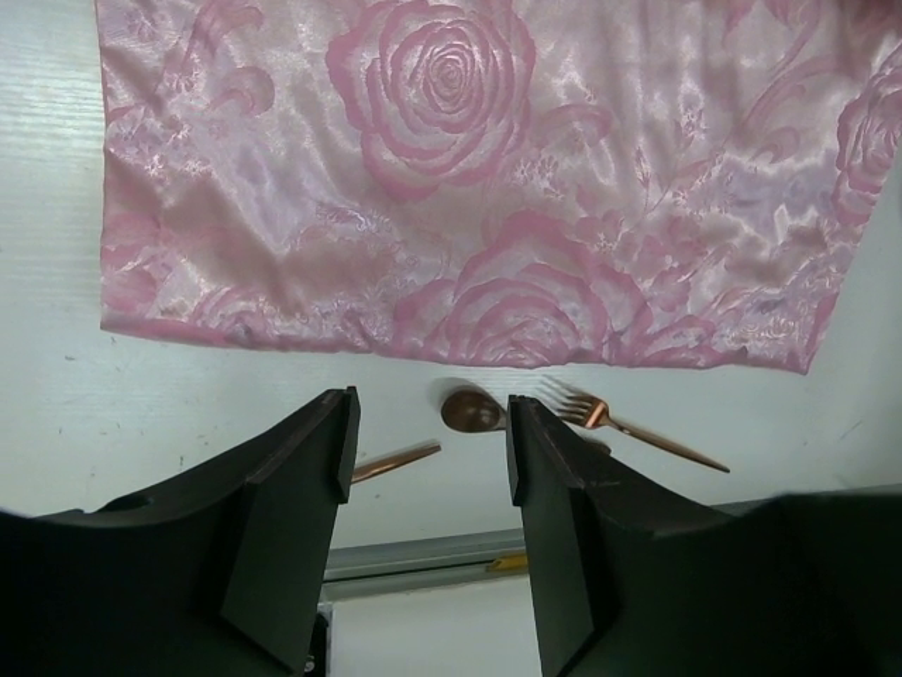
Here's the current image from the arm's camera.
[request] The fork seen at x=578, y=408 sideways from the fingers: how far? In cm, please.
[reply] The arm's lateral step to align the jaws with the fork is 10.5 centimeters right.
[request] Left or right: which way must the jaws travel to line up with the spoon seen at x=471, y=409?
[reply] Compared with the jaws, the spoon seen at x=471, y=409 is off to the right.
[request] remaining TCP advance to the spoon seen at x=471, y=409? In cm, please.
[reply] Along the tool axis, the spoon seen at x=471, y=409 sits beyond the tool tip by 13.3 centimeters.
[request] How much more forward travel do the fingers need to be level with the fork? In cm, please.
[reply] Ignoring sideways offset, the fork is ahead of the fingertips along the tool axis by 15.6 centimeters.
